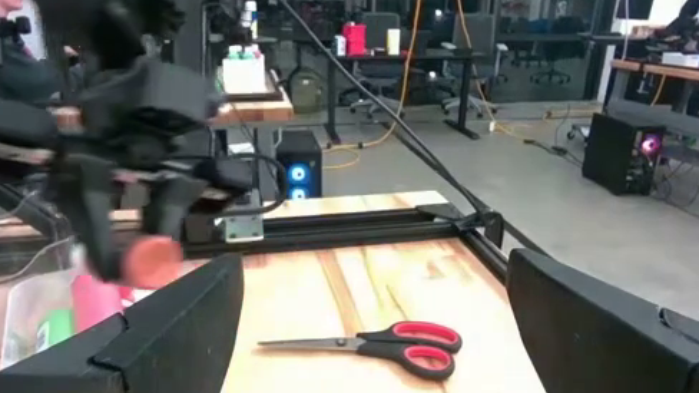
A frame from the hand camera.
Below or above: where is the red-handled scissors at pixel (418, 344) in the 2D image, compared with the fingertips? below
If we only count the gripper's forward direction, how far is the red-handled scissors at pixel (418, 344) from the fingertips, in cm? approximately 27.5 cm
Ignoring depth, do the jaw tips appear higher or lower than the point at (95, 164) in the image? lower
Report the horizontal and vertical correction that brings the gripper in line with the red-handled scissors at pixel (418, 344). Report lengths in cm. right: 6.2 cm, down: 23.3 cm
